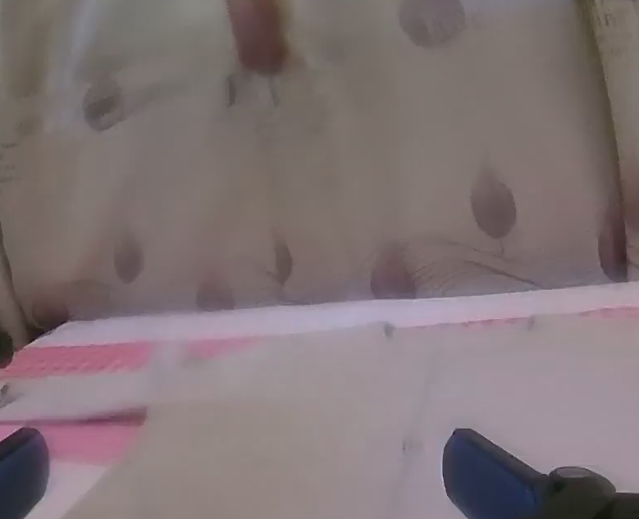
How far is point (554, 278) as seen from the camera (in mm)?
690

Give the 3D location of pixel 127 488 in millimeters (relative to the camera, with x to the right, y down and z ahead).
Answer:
(-124, 152, 370)

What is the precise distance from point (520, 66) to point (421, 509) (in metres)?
0.515

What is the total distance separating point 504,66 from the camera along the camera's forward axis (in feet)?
2.140

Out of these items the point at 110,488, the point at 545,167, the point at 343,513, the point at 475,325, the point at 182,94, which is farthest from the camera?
the point at 182,94

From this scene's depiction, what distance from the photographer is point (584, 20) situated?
1.997 feet

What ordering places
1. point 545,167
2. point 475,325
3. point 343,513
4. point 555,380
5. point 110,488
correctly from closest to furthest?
point 343,513 < point 110,488 < point 555,380 < point 475,325 < point 545,167

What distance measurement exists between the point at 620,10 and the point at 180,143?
56.6 cm

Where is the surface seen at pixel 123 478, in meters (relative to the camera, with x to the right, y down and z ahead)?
(-0.132, 0.150, 0.385)

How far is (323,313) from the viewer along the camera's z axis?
73.3 centimetres

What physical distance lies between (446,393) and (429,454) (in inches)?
3.41

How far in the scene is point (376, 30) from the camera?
0.683 meters

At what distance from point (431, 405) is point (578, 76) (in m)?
0.424

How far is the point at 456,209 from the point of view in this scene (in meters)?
0.710

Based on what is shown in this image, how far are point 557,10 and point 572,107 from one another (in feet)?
0.369

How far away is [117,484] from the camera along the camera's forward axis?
0.377 meters

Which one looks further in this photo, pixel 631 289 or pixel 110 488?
pixel 631 289

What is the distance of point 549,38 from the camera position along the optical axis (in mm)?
629

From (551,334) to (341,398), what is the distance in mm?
206

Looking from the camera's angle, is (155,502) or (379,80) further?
(379,80)

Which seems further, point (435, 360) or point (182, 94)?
point (182, 94)

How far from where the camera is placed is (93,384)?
0.581 metres

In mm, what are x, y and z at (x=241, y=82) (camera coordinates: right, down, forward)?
(-94, -222, 739)
